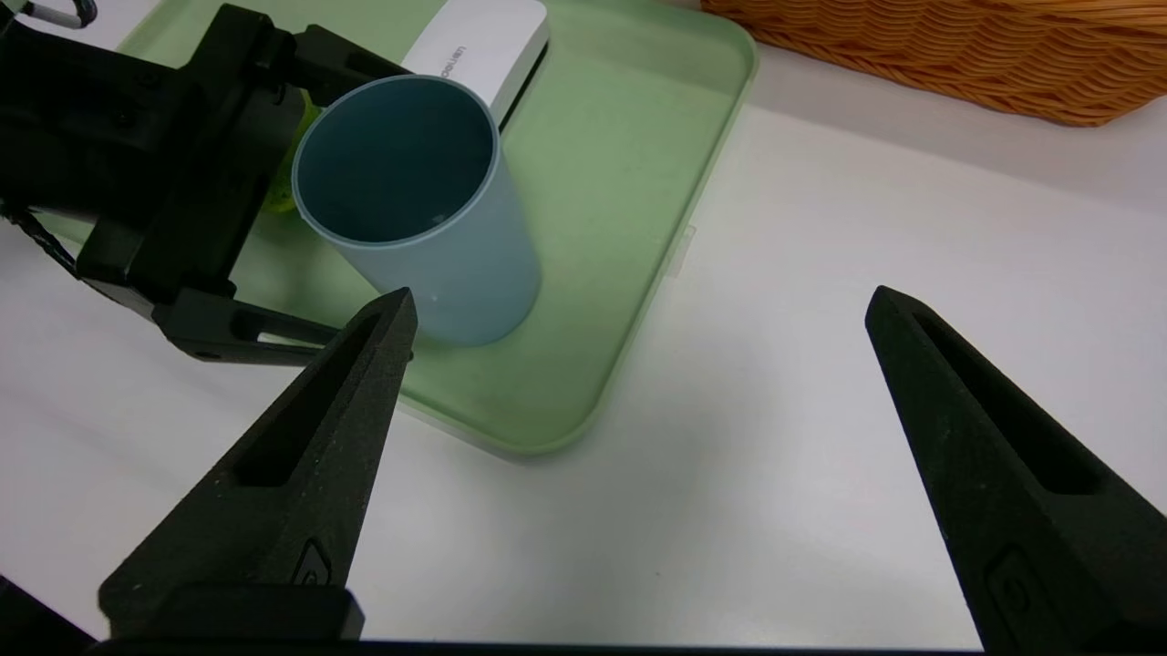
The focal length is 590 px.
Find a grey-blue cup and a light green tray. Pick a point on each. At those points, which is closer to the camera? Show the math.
Grey-blue cup: pixel (403, 185), depth ≈ 25.6 cm
Light green tray: pixel (622, 119), depth ≈ 32.9 cm
Comparison: 25.6 < 32.9
Closer: grey-blue cup
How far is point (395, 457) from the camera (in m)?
0.270
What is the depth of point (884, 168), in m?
0.304
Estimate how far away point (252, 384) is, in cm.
29.1
